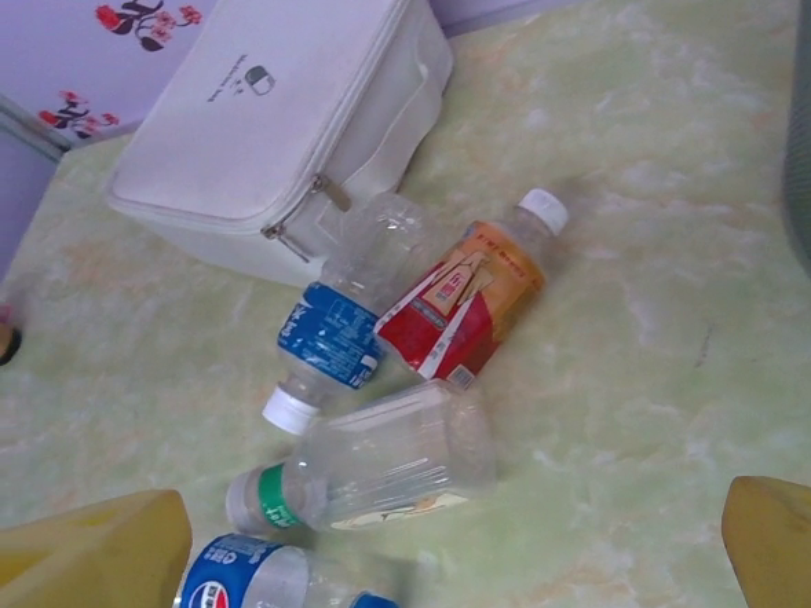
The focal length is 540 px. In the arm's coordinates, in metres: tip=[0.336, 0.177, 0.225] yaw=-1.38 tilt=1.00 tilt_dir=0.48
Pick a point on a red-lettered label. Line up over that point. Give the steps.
Red-lettered label: pixel (448, 326)
Going straight down, the gripper lands at: (630, 561)
Error right in the picture ≈ -0.067 m
Error up in the picture ≈ 0.116 m
Picture right, in the arm's axes = (cos(yaw), sin(yaw)) = (cos(-1.38), sin(-1.38)) = (0.190, -0.982)
Picture up, in the arm's axes = (-sin(yaw), cos(yaw)) = (0.982, 0.190)
Move = error right × picture right + error up × picture up = -0.067 × (0.190, -0.982) + 0.116 × (0.982, 0.190) = (0.101, 0.088) m
Goal = tip + move = (0.336, 0.177) + (0.101, 0.088) = (0.437, 0.265) m
Length of the move = √(0.101² + 0.088²) = 0.134 m
Lined up already (within 0.02 m)? 0.134 ≥ 0.02, so no
